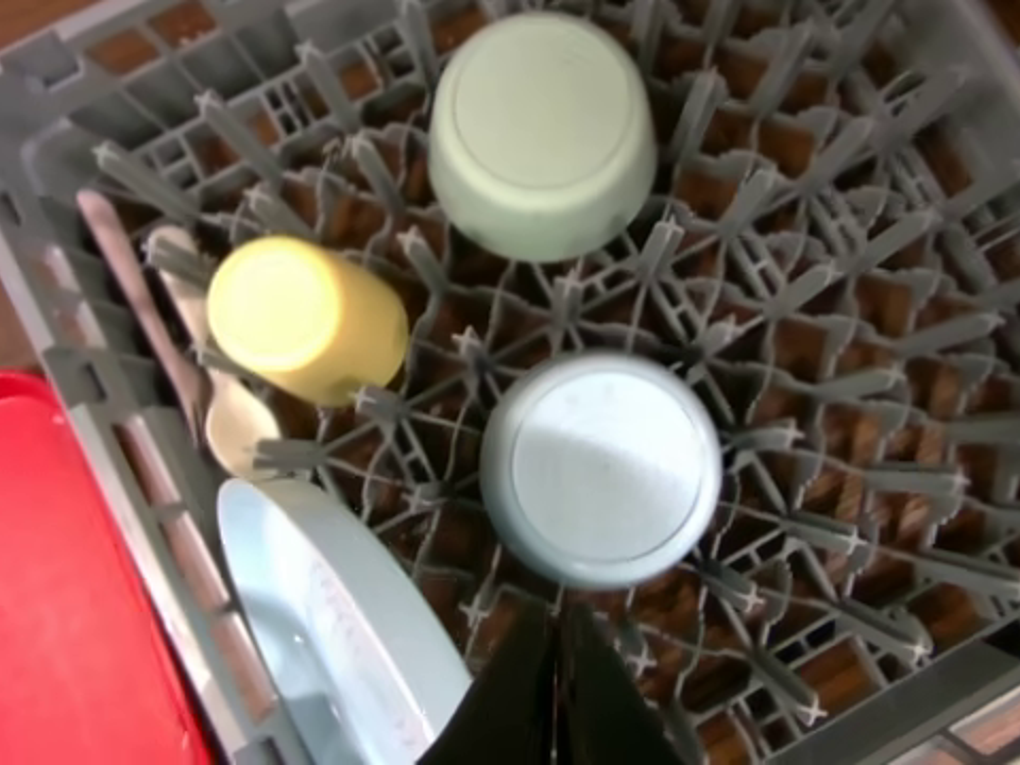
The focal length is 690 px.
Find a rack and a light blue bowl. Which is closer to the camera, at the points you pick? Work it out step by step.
Rack: at (899, 319), depth ≈ 37.3 cm
Light blue bowl: at (602, 468), depth ≈ 28.9 cm
Depths: 28.9 < 37.3
Closer: light blue bowl
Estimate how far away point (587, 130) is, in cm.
30.4
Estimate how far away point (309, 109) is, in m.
0.390
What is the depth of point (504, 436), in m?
0.293
